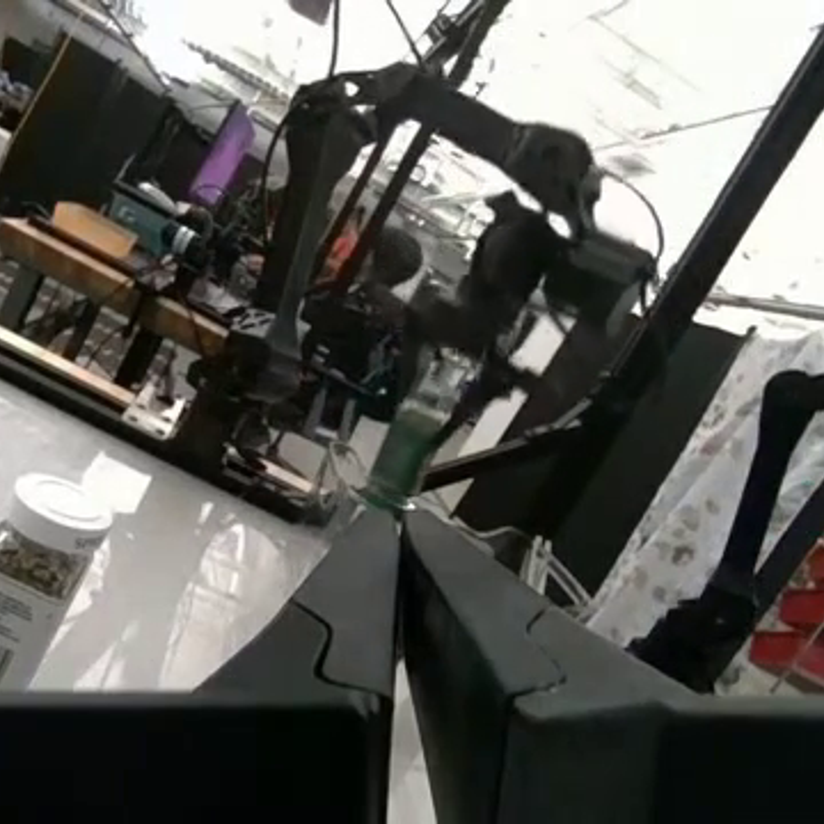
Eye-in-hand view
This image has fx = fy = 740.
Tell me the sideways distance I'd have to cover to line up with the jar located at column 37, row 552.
Left by 136 mm.

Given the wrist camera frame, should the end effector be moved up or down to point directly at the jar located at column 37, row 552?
Down.

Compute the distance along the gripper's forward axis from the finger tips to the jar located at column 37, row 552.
177 mm.

